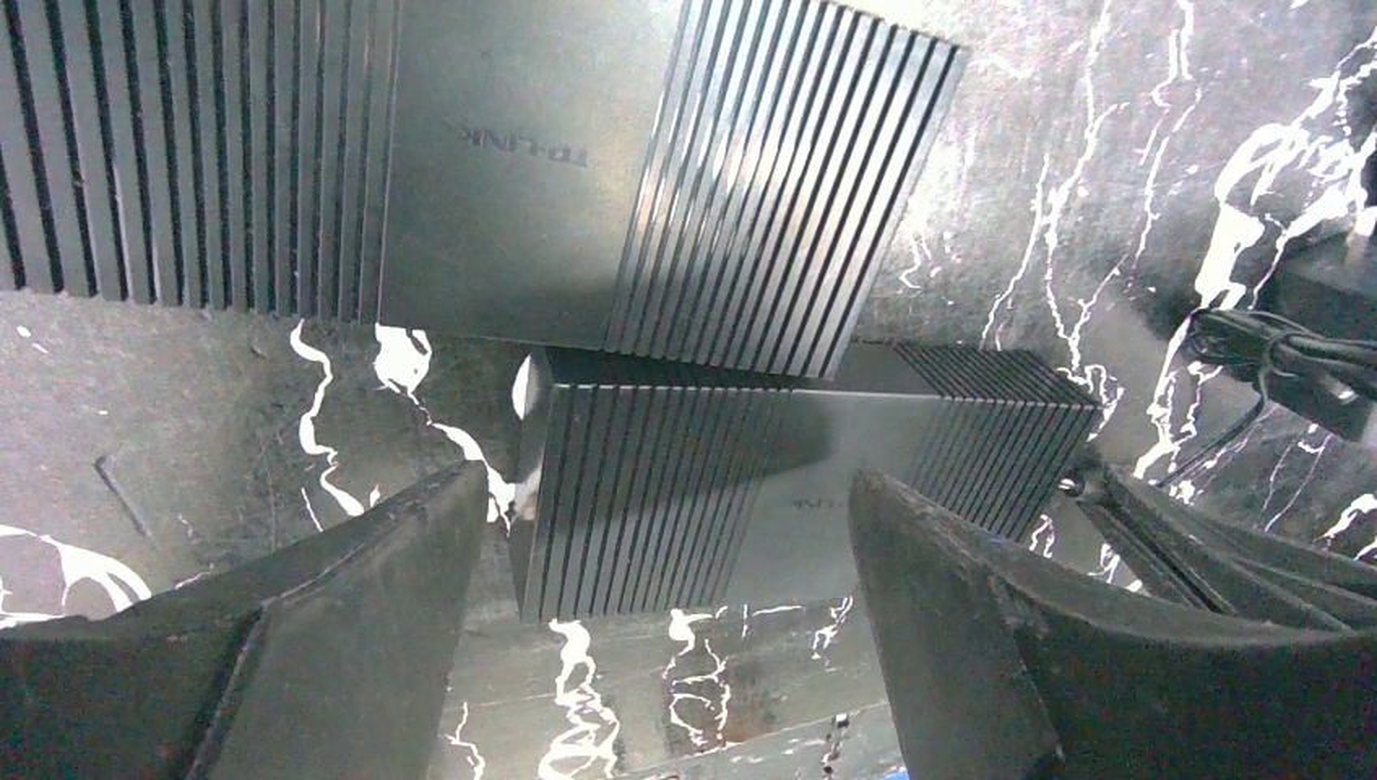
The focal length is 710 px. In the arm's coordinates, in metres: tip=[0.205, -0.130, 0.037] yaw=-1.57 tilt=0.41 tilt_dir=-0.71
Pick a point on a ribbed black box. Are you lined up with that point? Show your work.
Ribbed black box: pixel (690, 463)
Where the gripper would land: (664, 480)
Error right in the image ≈ 0.005 m
Error up in the image ≈ 0.004 m
Image right, in the arm's axes = (cos(yaw), sin(yaw)) = (cos(-1.57), sin(-1.57)) = (0.001, -1.000)
Image up, in the arm's axes = (-sin(yaw), cos(yaw)) = (1.000, 0.001)
Move = error right · image right + error up · image up = 0.005 · (0.001, -1.000) + 0.004 · (1.000, 0.001) = (0.004, -0.005) m
New position = tip + move = (0.205, -0.130) + (0.004, -0.005) = (0.209, -0.135) m
Length of the move = √(0.004² + (-0.005)²) = 0.006 m
Lined up (within 0.02 m)? 0.006 < 0.02, so yes
